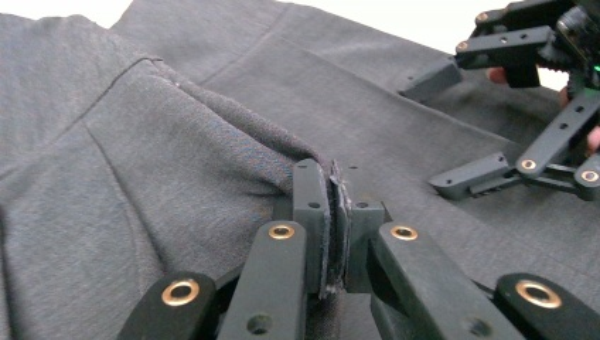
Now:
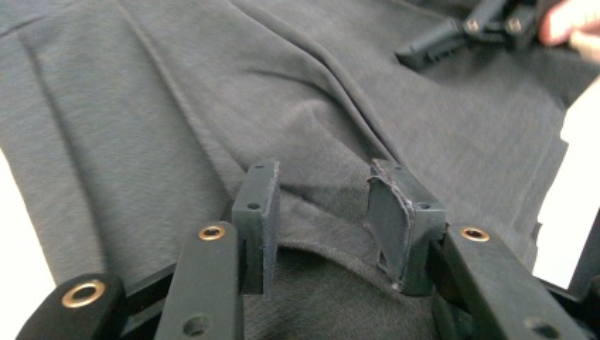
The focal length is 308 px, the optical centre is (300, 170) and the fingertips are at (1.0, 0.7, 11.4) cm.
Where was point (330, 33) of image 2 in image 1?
[351, 151]
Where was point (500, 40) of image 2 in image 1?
[568, 186]
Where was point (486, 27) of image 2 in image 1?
[547, 167]
